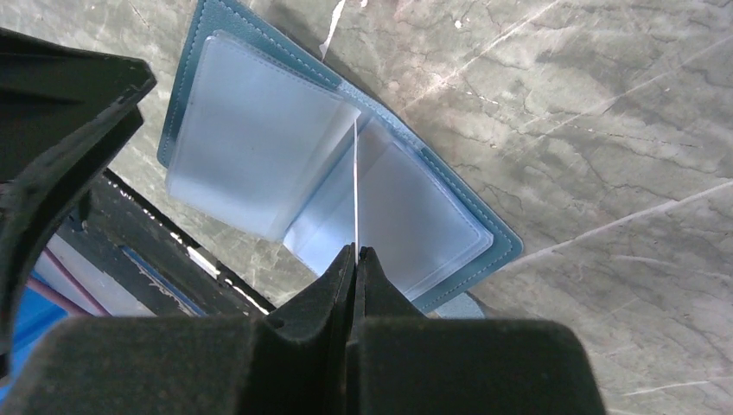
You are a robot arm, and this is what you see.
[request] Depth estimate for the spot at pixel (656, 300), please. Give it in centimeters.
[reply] approximately 13.9 centimeters
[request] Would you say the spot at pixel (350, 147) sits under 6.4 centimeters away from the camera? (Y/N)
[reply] N
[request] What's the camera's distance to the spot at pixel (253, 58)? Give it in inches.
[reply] approximately 5.7 inches
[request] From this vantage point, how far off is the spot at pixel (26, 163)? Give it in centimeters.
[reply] approximately 11.3 centimeters
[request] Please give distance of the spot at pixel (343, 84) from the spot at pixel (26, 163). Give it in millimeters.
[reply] approximately 107 millimeters
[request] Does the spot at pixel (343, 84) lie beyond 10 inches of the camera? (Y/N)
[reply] N
